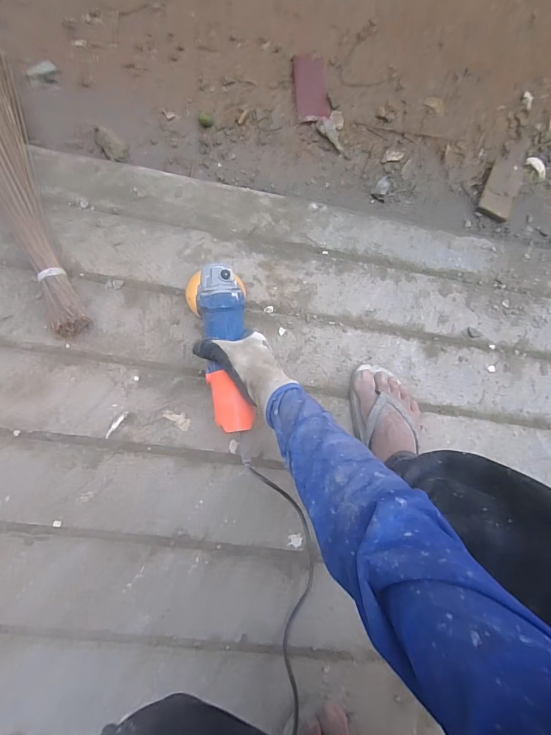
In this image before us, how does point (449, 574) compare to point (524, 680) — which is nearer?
point (524, 680)

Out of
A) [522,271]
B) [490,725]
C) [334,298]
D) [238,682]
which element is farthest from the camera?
[522,271]

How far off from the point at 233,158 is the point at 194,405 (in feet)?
1.52

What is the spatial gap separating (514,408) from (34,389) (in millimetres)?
779

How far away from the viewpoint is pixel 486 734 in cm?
18.9

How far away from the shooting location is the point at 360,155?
74.8 centimetres

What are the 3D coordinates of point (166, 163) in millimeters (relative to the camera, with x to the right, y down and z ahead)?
(-198, -371, 707)

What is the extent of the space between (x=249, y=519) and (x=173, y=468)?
0.451 feet

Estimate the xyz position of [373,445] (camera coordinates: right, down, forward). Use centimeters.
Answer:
(14.4, 11.5, 57.5)

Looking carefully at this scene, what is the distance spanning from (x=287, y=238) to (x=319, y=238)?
58 mm

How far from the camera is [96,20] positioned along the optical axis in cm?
67.4

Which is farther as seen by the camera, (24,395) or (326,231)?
(326,231)

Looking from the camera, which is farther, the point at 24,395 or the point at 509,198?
the point at 509,198

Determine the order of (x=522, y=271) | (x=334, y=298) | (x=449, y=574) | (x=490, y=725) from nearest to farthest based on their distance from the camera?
1. (x=490, y=725)
2. (x=449, y=574)
3. (x=334, y=298)
4. (x=522, y=271)

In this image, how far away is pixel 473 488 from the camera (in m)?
0.41

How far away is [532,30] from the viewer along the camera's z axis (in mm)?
772

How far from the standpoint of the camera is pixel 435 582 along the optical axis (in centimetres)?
25.9

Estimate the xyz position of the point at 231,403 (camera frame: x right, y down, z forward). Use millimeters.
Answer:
(-59, 48, 518)

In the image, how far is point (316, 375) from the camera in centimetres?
64.2

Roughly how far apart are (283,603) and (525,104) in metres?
1.01

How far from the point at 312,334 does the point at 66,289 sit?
1.268 ft

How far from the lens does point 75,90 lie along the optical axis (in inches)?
26.32

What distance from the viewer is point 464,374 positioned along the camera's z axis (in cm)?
68.0
